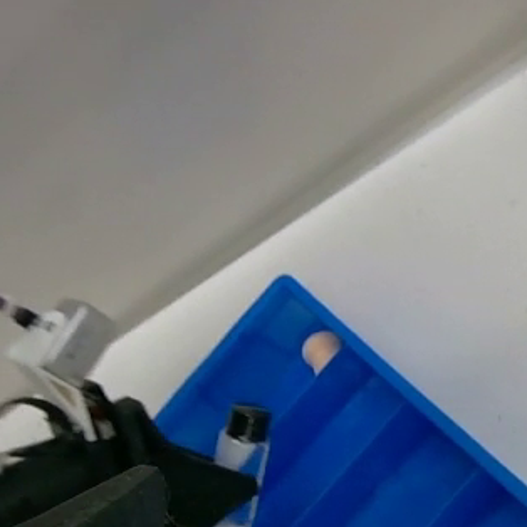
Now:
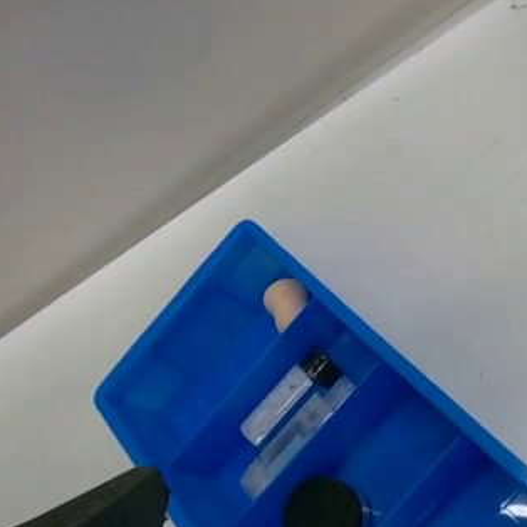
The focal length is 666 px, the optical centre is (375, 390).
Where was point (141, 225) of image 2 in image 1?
[189, 278]
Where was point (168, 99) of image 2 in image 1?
[218, 167]
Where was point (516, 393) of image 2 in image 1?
out of view
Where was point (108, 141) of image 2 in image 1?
[163, 204]
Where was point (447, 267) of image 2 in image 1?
[469, 318]
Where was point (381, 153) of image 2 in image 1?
[410, 214]
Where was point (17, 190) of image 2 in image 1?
[81, 247]
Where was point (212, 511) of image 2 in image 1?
out of view
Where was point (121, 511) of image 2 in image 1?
on the gripper
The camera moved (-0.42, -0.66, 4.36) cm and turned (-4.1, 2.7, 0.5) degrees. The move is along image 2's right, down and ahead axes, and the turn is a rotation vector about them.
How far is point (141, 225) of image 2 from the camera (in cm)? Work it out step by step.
In image 1: (189, 278)
Lens distortion: small
With the camera's turn undone = (189, 278) rotated by (4.1, -2.7, -0.5) degrees = (150, 228)
Parallax in x = 150 − 141 = 9 px, too small to triangulate
Estimated depth ≈ 71.0 cm
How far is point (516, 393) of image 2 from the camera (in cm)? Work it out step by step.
In image 1: out of view, so can't triangulate
Estimated depth ≈ 47.9 cm
